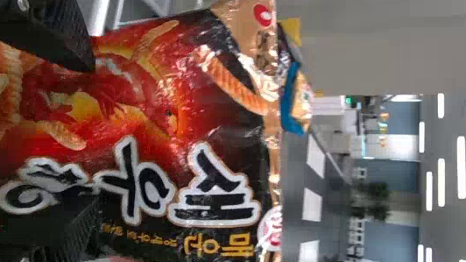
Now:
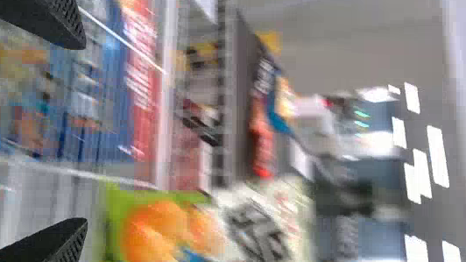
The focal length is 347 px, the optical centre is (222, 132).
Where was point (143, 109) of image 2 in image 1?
hidden
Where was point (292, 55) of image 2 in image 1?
[315, 47]
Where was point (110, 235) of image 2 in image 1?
out of view
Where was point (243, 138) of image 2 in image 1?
hidden
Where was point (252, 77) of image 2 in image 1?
hidden
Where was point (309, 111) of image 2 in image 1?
[330, 111]
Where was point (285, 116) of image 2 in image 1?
[300, 118]
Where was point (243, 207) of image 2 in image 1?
out of view
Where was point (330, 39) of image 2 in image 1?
[361, 32]
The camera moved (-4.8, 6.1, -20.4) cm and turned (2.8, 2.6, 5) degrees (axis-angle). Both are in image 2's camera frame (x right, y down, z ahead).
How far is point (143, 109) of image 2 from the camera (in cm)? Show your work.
In image 1: hidden, so can't triangulate
Depth by eye: about 45.9 cm
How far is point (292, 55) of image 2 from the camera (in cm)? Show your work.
In image 1: (315, 47)
Lens distortion: small
Without the rotation = (315, 47) rotated by (-2.8, -2.6, -5) degrees = (291, 59)
Shift in y = 59 - 55 = 4 px, too small to triangulate
Depth by eye: about 189.7 cm
